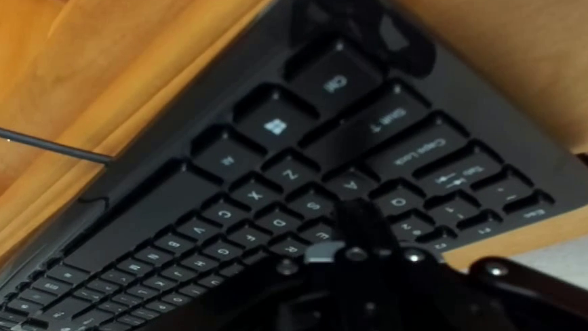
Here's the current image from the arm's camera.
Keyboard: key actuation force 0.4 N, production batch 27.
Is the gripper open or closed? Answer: The gripper's fingers are dark and partly out of view, so it's hard to tell whether it is open or closed.
What's farther from the viewpoint: the keyboard seen at x=202, y=190 or the spot at x=404, y=45? Answer: keyboard seen at x=202, y=190
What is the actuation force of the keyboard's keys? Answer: 0.4 N
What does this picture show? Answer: A black computer keyboard lies at an angle on a wooden surface, with a dark robotic gripper reaching over its keys.
